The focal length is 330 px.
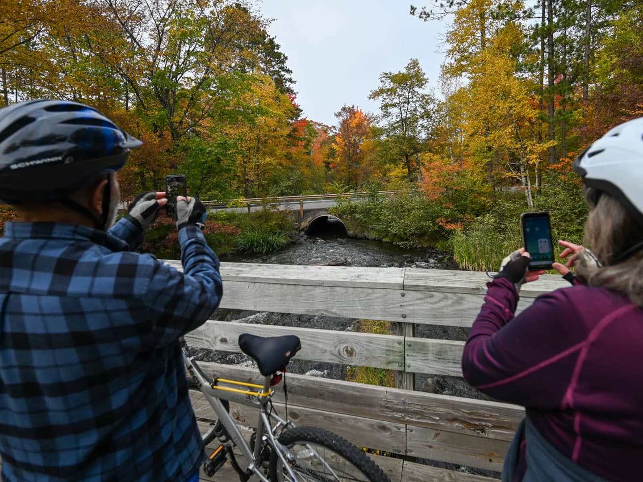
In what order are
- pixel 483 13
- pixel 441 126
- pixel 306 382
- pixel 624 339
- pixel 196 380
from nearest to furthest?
pixel 624 339, pixel 196 380, pixel 306 382, pixel 483 13, pixel 441 126

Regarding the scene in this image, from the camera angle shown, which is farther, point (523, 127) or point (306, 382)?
point (523, 127)

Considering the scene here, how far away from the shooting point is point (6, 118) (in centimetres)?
90

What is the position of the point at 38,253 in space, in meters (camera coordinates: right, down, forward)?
(-0.69, 0.03, 0.84)

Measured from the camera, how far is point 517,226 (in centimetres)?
1102

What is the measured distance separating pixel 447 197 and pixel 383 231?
3.41 m

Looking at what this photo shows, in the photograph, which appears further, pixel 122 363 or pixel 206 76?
pixel 206 76

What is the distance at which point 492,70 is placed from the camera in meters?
10.8

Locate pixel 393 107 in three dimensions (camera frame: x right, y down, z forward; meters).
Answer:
(4.44, -8.17, 19.89)

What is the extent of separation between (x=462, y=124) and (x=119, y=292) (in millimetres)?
15183

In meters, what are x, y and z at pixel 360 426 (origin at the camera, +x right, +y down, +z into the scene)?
(0.24, 1.10, 1.95)

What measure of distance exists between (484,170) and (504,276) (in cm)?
1515

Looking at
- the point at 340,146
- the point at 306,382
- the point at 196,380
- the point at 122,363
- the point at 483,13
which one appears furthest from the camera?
the point at 340,146

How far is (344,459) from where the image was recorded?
4.84ft

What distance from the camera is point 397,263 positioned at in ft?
39.6

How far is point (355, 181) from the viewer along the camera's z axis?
28.0m

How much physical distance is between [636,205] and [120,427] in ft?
4.71

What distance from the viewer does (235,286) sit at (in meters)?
2.06

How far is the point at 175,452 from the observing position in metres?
1.11

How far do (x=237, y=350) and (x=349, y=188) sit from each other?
2166cm

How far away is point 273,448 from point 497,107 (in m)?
12.6

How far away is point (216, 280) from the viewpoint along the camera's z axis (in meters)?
1.07
